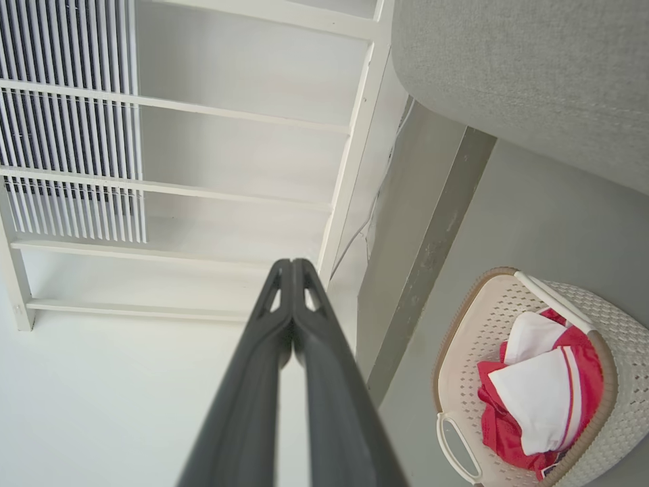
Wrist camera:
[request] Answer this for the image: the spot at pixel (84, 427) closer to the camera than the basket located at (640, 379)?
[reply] no
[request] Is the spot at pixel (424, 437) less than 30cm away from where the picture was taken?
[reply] no
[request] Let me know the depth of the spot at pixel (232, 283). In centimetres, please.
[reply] 105.3cm
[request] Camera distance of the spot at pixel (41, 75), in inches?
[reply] 24.8in
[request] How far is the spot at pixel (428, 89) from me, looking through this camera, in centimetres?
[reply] 37.5cm
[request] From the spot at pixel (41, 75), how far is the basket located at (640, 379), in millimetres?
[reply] 1077mm
